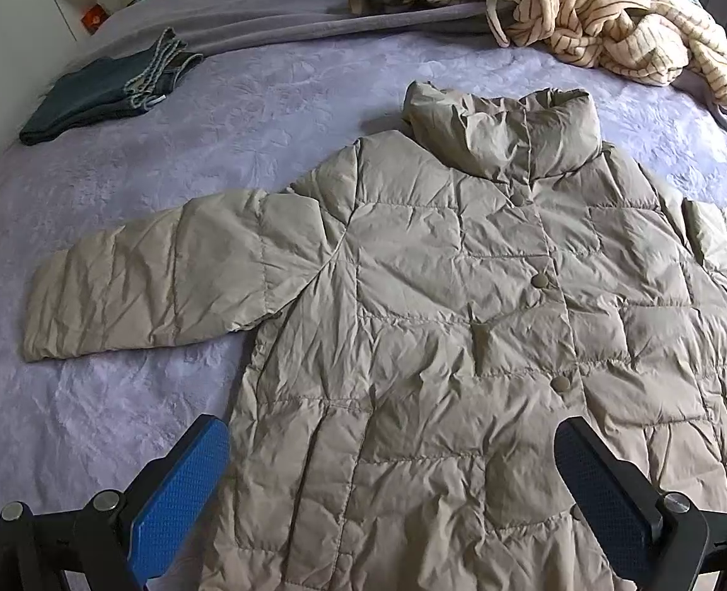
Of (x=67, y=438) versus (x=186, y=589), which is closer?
(x=186, y=589)

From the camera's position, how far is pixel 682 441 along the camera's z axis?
0.23 m

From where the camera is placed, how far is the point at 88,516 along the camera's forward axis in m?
0.06

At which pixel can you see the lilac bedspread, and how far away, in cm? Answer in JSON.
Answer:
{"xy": [146, 151], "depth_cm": 48.4}

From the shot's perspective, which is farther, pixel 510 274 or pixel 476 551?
pixel 510 274

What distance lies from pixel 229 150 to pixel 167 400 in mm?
319

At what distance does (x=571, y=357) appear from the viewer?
0.29m

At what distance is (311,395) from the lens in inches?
12.24

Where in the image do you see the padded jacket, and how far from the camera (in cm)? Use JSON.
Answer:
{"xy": [479, 347], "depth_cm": 30.7}

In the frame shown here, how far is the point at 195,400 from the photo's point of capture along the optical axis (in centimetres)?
33.4

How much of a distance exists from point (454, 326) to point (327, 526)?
0.632ft

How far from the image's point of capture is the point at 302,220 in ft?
1.24

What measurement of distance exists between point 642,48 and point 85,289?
89.6cm

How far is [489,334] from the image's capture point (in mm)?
310

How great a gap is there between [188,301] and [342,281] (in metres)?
0.15

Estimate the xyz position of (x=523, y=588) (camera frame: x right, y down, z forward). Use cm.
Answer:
(10.5, 20.0, 19.5)

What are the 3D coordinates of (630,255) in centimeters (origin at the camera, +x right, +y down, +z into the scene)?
(27.3, -4.3, 33.3)

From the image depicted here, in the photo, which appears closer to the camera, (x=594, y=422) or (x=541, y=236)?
(x=594, y=422)

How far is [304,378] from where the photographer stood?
31.9cm
